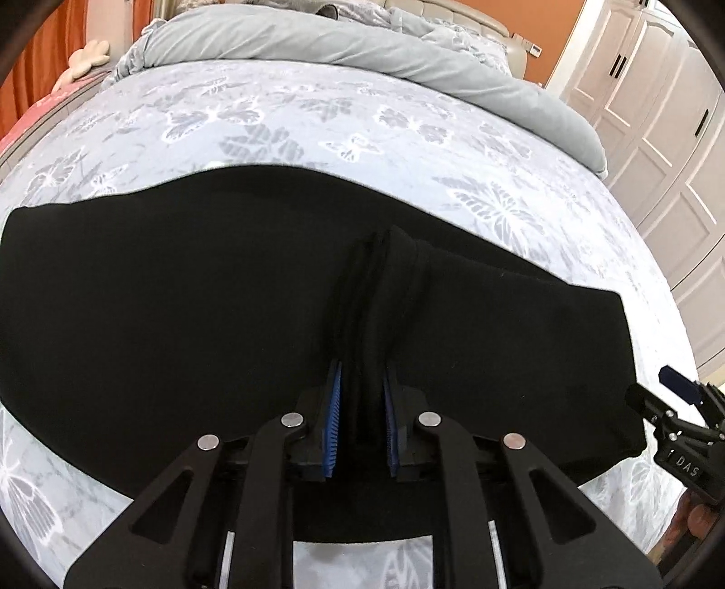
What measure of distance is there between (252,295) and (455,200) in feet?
0.716

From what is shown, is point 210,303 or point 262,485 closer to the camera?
point 262,485

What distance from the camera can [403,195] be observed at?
244 millimetres

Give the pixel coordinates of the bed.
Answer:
[317, 123]

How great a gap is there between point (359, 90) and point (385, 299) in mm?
477

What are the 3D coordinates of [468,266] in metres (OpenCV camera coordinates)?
(0.076, -0.020, 0.185)

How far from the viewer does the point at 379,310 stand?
5.73 inches

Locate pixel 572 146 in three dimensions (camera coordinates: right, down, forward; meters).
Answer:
(0.694, -0.488, 0.620)

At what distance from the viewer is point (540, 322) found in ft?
0.585

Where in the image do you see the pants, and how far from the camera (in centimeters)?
[181, 295], 12.9 centimeters

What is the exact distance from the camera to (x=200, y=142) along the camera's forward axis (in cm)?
23.9

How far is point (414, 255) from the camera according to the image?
0.173 meters

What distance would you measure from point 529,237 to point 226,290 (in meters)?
0.295

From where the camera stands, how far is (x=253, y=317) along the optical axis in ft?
0.437

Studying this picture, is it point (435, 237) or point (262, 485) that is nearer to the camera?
point (262, 485)

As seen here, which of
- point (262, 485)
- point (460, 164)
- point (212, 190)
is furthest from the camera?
point (460, 164)

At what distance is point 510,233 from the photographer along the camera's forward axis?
0.256m

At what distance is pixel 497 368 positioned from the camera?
15.0 cm

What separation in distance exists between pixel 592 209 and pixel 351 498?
0.652 meters
